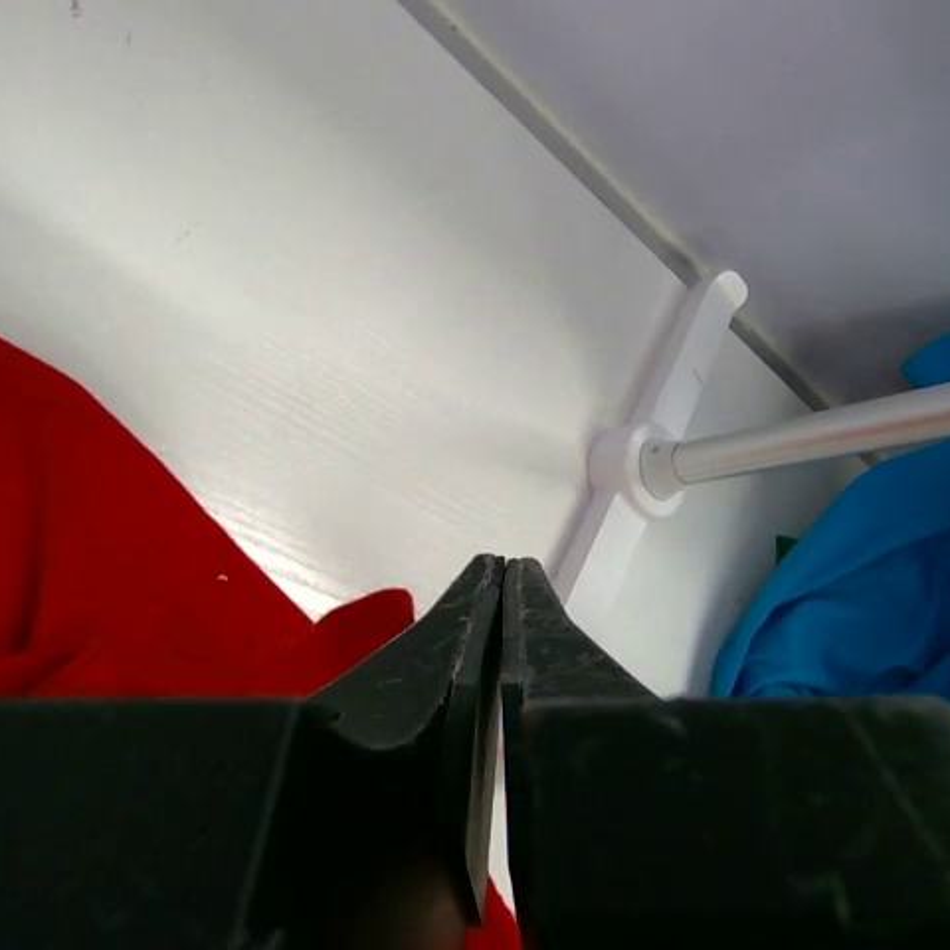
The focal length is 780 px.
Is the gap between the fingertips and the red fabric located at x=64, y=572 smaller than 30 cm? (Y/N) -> Y.
